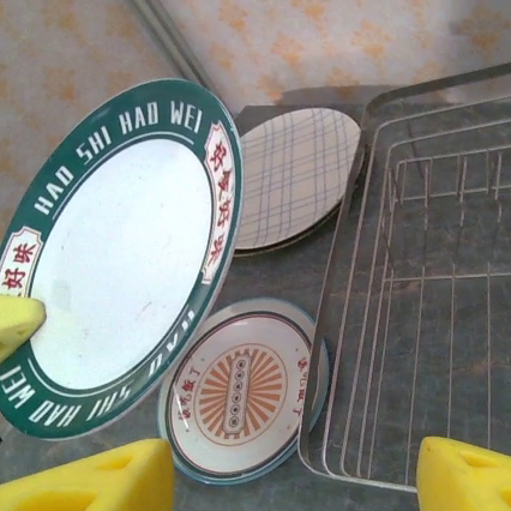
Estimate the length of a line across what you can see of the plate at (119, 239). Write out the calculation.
Physical size: about 17.3 cm
Edges: (26, 433), (199, 86)
Apparent size = sqrt((199 - 26)^2 + (433 - 86)^2) = 388 px
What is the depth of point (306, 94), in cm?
74.5
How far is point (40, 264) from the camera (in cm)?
26.5
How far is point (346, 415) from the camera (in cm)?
44.2
